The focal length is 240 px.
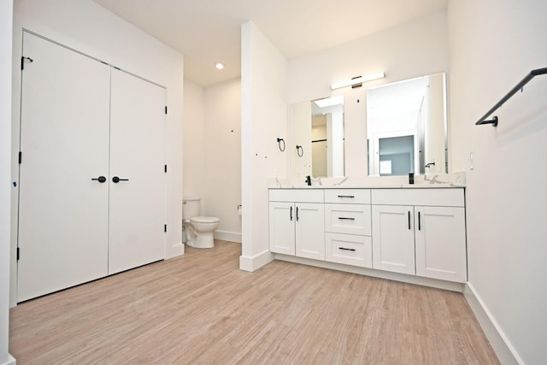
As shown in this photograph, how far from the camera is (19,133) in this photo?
5.78 feet

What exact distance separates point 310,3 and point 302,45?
682mm

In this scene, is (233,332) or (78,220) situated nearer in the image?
(233,332)

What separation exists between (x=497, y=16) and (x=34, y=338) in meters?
2.97

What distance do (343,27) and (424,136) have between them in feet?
4.84

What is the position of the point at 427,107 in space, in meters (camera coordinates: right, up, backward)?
(1.63, 0.79, -2.50)

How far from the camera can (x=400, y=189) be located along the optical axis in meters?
2.07

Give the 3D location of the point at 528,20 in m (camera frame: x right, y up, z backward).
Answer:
(0.97, 0.62, -0.90)

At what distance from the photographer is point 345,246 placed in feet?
7.61

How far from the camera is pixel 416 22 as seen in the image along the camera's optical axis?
2.52m

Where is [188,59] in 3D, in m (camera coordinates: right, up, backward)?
(-1.18, 1.70, -3.28)

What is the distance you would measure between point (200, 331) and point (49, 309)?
1157mm

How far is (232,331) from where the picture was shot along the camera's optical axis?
1.39m

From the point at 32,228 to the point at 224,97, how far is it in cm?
298

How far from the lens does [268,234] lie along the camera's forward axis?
9.06 feet

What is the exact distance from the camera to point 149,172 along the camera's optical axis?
268cm

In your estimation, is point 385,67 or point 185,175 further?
point 185,175

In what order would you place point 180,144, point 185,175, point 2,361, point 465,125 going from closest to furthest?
1. point 2,361
2. point 465,125
3. point 180,144
4. point 185,175

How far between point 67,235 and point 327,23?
3.22 metres

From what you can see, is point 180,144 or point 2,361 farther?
point 180,144

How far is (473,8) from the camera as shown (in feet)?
4.98

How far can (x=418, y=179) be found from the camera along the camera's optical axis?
247 cm

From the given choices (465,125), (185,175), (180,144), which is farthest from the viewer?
(185,175)
